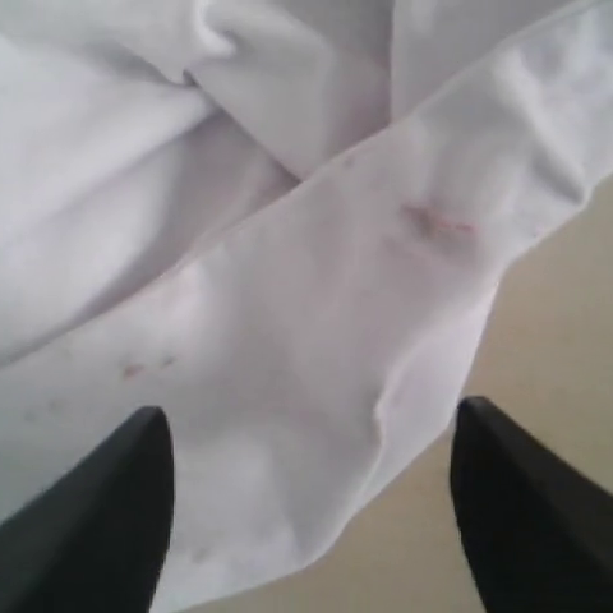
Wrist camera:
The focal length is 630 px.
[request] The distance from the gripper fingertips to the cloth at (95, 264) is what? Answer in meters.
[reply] 0.087m
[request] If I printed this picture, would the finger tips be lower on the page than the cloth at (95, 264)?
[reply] yes
